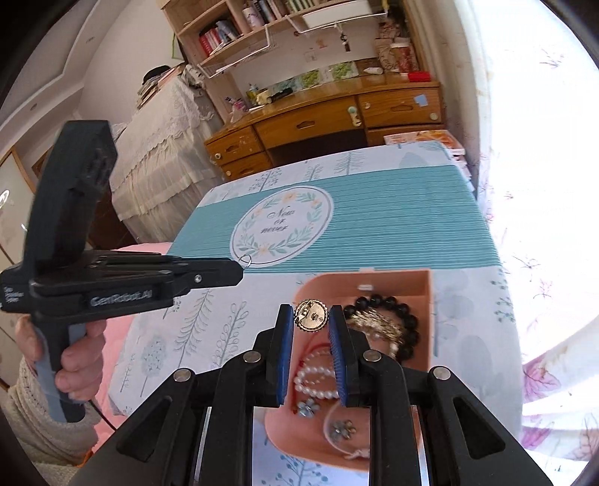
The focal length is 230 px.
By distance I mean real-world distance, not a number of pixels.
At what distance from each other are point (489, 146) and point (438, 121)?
0.441 m

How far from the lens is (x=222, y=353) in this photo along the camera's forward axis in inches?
10.55

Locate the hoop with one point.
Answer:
(245, 260)

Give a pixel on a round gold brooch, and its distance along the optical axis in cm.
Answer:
(312,317), 11.8 cm

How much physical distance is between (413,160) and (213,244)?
0.434 meters

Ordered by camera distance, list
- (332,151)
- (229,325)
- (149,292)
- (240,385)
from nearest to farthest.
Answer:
1. (240,385)
2. (149,292)
3. (229,325)
4. (332,151)

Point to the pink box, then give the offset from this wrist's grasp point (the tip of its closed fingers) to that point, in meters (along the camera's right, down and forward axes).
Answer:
(393, 279), offset (0.081, -0.015, 0.081)

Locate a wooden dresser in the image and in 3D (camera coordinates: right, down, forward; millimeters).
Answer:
(318, 123), at (44, -571, 865)

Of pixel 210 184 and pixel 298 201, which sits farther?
pixel 210 184

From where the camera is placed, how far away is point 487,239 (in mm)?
228

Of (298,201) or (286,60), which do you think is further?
(286,60)

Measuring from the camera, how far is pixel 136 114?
108.6 cm

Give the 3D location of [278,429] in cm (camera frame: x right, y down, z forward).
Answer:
(-2.6, 15.3, 15.9)

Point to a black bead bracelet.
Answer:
(389, 304)

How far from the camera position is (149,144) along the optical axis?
114.0 centimetres

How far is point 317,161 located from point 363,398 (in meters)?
0.524

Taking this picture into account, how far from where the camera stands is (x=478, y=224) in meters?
0.247

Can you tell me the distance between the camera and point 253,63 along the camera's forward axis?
41.74 inches

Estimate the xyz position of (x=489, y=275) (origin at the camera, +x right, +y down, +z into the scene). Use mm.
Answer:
(207, 21, 202)

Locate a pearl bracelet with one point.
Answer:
[316,381]

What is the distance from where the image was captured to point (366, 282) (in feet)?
0.740

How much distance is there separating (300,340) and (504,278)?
0.241 m

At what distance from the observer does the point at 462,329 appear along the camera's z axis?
7.20 inches
